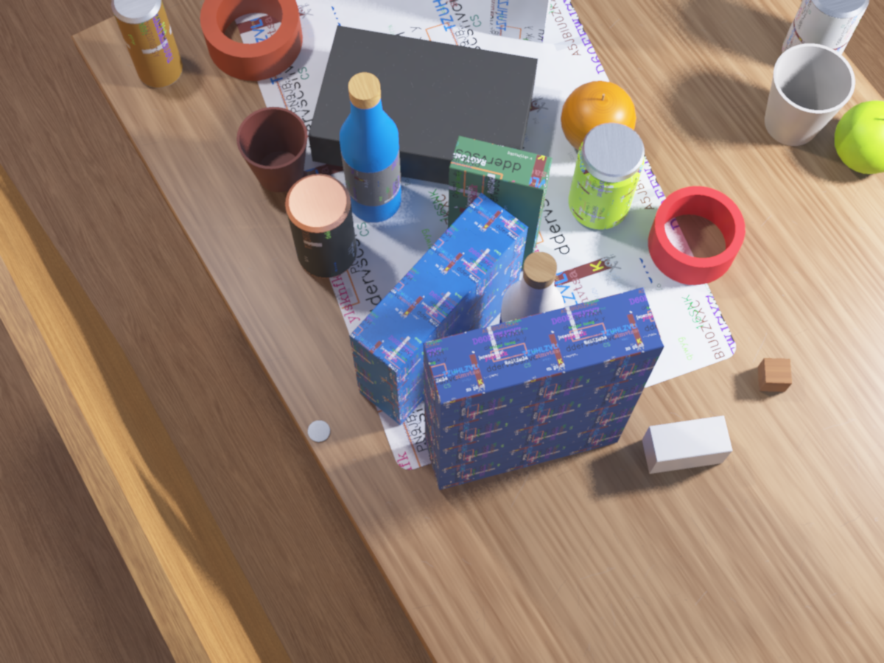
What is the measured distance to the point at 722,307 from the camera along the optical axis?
4.449ft

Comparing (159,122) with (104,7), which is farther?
(104,7)

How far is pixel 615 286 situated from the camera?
1364 mm

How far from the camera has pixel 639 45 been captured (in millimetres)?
1478

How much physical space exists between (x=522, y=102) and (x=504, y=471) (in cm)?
40.9

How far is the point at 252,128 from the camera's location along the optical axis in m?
1.36

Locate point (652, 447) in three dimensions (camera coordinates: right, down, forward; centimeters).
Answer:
(21.2, 11.7, 125.6)

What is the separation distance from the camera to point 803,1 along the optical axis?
1.39 meters

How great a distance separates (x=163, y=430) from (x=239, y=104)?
785 millimetres

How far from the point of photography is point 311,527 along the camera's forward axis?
214.3 centimetres

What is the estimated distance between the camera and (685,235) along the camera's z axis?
138.7cm

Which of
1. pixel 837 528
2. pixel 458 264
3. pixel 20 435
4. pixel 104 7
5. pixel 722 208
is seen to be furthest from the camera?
pixel 104 7

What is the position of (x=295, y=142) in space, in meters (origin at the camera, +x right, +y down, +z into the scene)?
(-0.163, -0.210, 1.391)

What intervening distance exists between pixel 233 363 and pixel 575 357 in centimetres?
131.5

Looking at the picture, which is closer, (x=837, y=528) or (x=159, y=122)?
(x=837, y=528)

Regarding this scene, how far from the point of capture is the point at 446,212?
1.40m

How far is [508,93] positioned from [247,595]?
842 mm
